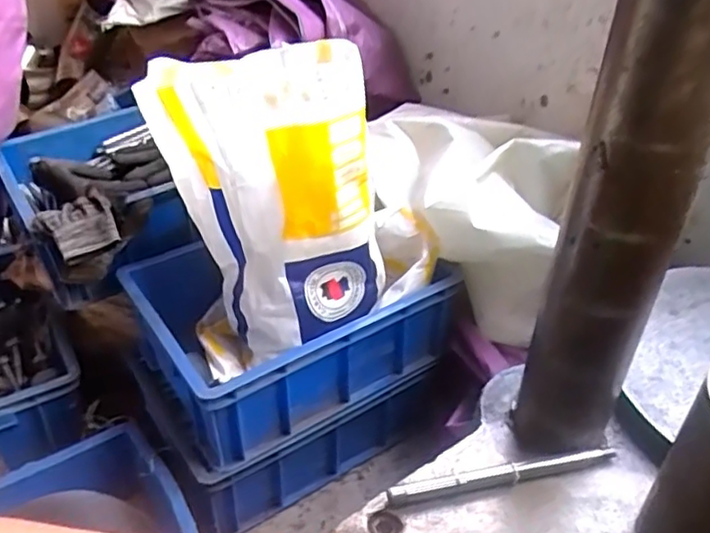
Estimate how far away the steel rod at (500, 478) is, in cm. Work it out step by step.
Endpoints: (388, 498), (615, 452)
Actual size: about 15.8 cm
Apparent size = sqrt((615 - 388)^2 + (498 - 452)^2) = 232 px
Focal length: about 640 px
Depth = focal length * actual size / apparent size = 640 * 15.8 / 232 = 43.6 cm
